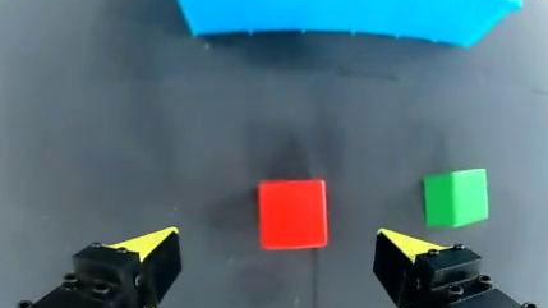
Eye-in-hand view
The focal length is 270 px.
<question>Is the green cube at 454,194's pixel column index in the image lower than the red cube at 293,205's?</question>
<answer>no</answer>
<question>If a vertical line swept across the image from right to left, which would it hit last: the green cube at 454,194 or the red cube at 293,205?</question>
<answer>the red cube</answer>
